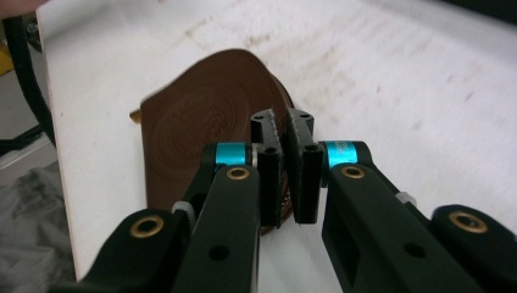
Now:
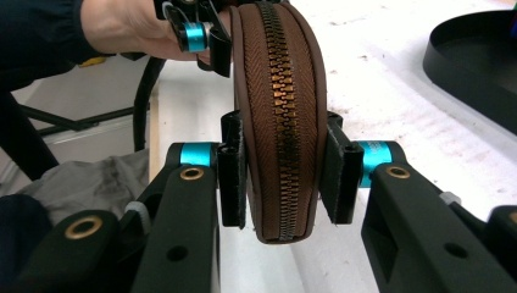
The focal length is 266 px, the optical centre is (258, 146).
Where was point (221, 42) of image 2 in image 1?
out of view
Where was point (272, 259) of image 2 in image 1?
hidden
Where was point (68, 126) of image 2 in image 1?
[8, 147]
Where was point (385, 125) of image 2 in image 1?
[314, 39]
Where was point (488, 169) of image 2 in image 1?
[434, 57]
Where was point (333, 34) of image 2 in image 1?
out of view
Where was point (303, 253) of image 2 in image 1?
hidden
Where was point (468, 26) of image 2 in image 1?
out of view
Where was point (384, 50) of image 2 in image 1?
out of view
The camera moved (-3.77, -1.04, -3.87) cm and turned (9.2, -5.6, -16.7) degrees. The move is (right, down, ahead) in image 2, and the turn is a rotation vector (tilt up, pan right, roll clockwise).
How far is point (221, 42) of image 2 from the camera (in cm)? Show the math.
In image 1: out of view, so can't triangulate
Estimated depth ≈ 13.6 cm
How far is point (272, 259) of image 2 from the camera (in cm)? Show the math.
In image 1: hidden, so can't triangulate
Estimated depth ≈ 16.7 cm
